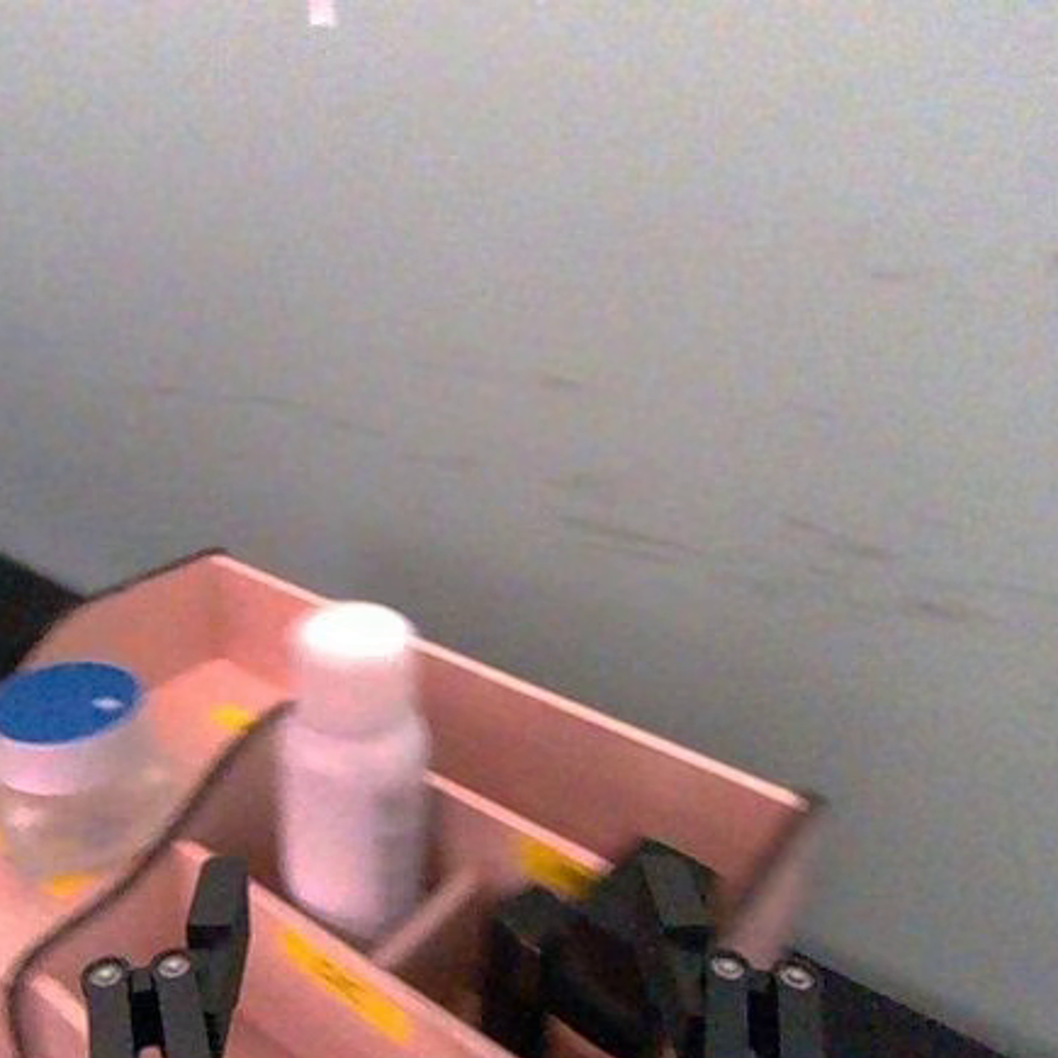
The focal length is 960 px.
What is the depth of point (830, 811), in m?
0.395
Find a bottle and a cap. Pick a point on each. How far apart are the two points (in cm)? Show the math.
Bottle: pixel (351, 735), depth ≈ 26.6 cm
Cap: pixel (351, 650), depth ≈ 25.8 cm
Difference in the image plane ≈ 2.4 cm
Depth difference = 26.6 - 25.8 = 0.8 cm
Distance = √(difference in the image plane² + depth difference²) = √(2.4² + 0.8²) = 2.5 cm
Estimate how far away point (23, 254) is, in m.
0.608
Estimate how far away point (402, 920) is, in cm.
29.9
